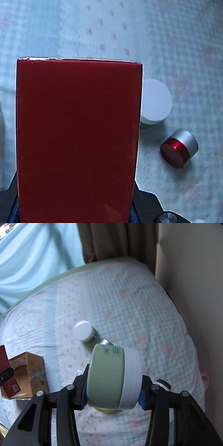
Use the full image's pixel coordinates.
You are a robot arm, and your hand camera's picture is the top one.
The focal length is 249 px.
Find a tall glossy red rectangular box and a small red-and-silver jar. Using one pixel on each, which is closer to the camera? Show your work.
Tall glossy red rectangular box: pixel (78, 172), depth ≈ 9.6 cm
Small red-and-silver jar: pixel (179, 146), depth ≈ 39.2 cm
Compare the depths: 9.6 < 39.2
Closer to the camera: tall glossy red rectangular box
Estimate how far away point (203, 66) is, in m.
0.532
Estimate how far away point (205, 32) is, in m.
0.571
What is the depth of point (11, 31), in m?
0.464
